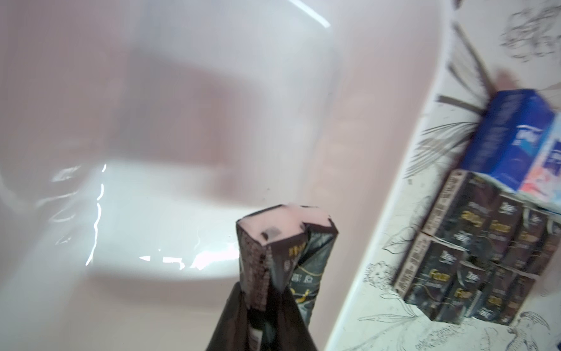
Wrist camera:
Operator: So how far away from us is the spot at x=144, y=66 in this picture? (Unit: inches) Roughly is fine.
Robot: 5
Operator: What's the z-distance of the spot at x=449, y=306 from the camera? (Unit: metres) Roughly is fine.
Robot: 0.23
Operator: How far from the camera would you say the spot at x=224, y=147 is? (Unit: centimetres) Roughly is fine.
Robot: 14
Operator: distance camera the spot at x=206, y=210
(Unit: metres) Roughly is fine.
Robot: 0.15
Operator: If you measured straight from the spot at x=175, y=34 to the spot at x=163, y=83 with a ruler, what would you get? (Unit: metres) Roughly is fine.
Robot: 0.03
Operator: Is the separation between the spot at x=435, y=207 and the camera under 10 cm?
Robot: No
